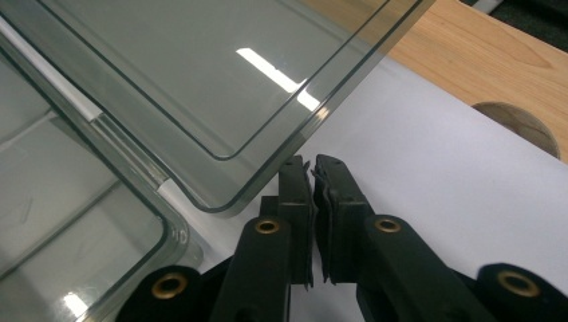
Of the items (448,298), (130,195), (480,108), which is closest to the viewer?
(448,298)

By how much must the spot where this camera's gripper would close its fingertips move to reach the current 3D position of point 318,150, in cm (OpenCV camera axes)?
(0.4, -1.0, -0.1)

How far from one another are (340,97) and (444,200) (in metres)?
0.062

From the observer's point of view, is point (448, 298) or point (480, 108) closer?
point (448, 298)

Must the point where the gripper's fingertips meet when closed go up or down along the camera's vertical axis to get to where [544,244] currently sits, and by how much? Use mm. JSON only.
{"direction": "down", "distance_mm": 24}

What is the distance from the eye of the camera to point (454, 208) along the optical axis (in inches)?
4.45

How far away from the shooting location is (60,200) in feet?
0.316

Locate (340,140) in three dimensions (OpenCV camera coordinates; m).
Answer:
(0.025, -0.009, 0.126)

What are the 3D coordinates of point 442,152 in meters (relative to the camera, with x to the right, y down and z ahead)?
(0.068, -0.004, 0.124)

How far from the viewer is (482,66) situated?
0.172 metres

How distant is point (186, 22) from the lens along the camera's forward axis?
0.513 feet

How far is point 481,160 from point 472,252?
0.132 feet

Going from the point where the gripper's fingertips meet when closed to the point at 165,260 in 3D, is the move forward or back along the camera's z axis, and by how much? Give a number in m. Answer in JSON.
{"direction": "back", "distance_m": 0.024}

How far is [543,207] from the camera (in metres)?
0.113

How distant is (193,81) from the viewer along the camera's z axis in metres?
0.132

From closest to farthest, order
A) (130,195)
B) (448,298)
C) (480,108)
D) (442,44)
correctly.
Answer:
(448,298)
(130,195)
(480,108)
(442,44)

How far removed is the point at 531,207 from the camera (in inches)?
4.45

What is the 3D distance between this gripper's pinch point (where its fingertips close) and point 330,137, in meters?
0.025

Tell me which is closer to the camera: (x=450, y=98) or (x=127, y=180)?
(x=127, y=180)

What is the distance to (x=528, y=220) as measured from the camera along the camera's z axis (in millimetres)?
111

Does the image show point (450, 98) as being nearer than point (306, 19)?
Yes

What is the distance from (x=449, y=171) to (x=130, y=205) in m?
0.122

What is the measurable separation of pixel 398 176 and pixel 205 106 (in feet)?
0.279

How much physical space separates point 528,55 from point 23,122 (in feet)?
0.878

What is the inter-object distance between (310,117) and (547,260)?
0.337 feet

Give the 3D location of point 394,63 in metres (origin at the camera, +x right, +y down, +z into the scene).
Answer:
(0.056, -0.049, 0.145)

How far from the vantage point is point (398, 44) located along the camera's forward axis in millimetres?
179
